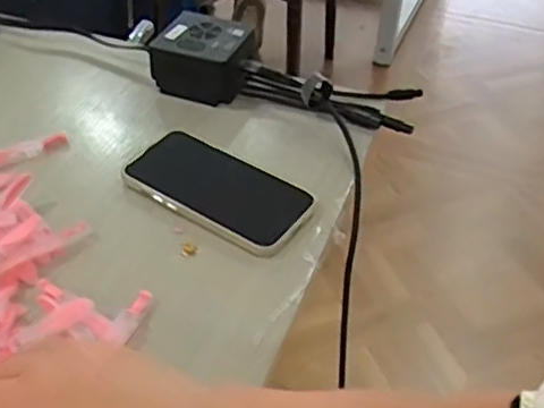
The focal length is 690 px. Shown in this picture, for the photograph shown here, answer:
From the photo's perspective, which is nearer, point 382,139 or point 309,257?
point 309,257

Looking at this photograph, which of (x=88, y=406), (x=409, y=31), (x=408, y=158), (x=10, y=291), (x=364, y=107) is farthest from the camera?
(x=409, y=31)

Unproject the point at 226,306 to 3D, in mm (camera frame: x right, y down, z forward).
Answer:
(-30, 68, 456)

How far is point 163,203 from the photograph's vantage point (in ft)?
1.696

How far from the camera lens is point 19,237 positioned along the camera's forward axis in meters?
0.476

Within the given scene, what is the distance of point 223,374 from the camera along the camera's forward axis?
1.396ft

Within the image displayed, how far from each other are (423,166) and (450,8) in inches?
30.33

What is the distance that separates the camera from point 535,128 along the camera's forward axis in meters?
1.929

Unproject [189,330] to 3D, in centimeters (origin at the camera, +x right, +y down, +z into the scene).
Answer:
(-5.3, 8.2, 44.5)

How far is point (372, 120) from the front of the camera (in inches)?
23.50

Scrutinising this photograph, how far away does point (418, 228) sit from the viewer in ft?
4.926

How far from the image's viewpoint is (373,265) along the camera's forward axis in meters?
1.419

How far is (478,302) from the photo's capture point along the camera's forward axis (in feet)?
4.650

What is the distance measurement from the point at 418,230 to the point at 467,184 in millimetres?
276

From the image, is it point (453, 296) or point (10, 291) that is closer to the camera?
point (10, 291)

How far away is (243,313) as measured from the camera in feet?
1.486

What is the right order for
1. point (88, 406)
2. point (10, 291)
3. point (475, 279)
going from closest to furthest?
1. point (88, 406)
2. point (10, 291)
3. point (475, 279)

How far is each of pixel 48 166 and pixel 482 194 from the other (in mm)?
1311

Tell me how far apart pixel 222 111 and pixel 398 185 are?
3.410 ft

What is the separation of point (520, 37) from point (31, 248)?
204.9 centimetres

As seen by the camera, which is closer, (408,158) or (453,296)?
(453,296)

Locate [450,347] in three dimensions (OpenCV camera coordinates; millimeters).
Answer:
(346, 278, 1350)

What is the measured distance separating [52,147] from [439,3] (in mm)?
1919
